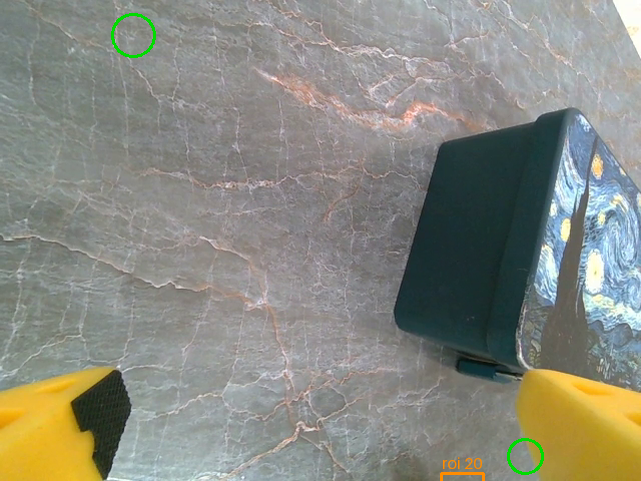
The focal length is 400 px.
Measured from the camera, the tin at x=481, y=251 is 193 millimetres away.
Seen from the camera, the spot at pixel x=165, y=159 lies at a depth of 153 millimetres.
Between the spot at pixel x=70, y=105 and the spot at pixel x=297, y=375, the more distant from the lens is the spot at pixel x=297, y=375.
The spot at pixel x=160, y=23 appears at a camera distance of 151 millimetres.
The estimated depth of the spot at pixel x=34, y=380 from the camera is 130 millimetres.
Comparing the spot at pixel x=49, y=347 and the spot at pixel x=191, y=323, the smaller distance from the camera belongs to the spot at pixel x=49, y=347.
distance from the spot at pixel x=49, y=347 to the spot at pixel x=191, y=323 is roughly 49 millimetres
